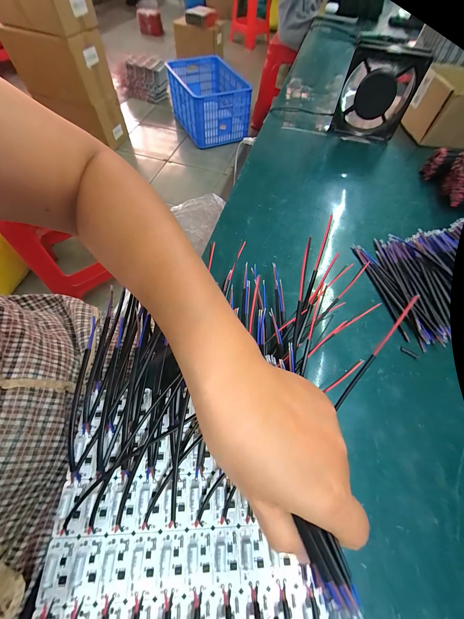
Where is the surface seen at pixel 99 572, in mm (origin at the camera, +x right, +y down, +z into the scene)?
(-93, 186, 168)

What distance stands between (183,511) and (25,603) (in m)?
0.217

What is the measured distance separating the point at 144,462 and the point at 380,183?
51.8 centimetres

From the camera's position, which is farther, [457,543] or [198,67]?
[198,67]

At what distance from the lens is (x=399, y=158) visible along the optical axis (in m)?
0.453

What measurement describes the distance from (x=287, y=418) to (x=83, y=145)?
244mm

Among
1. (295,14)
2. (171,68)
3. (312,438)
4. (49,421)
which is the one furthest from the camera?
(171,68)

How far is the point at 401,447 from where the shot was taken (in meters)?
0.216

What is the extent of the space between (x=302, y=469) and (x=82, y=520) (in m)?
0.180

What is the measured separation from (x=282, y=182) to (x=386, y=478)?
40.3 cm

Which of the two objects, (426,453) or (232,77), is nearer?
(426,453)

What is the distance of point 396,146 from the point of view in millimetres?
475

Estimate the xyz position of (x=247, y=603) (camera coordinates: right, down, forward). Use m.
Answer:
(0.011, 0.204, 0.165)

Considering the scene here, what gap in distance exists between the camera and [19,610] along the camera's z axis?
0.232m

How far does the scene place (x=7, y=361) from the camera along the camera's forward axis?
248 mm

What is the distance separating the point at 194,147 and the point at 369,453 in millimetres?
2239

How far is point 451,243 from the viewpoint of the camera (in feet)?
1.073

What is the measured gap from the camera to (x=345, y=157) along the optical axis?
448 millimetres

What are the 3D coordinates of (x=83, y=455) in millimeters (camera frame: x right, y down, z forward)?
(-121, 120, 195)

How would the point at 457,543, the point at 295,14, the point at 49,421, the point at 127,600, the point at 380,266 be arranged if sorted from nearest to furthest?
the point at 127,600, the point at 457,543, the point at 49,421, the point at 380,266, the point at 295,14

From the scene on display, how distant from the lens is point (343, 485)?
127 mm

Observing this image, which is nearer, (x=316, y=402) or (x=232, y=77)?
(x=316, y=402)

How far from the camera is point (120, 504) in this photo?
182 mm
